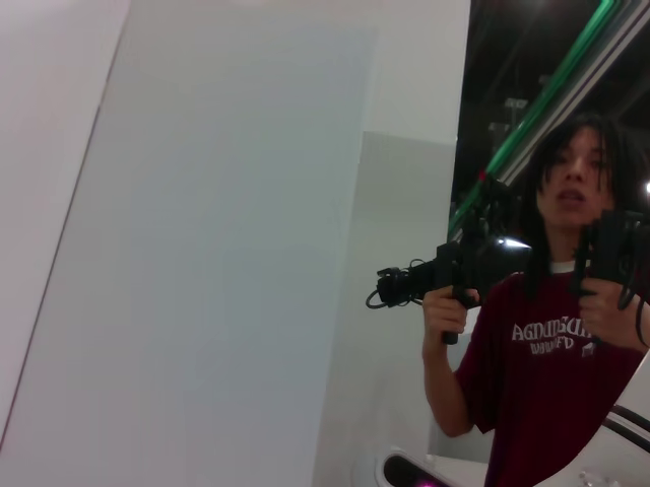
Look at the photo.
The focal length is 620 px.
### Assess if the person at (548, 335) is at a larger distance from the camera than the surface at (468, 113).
no

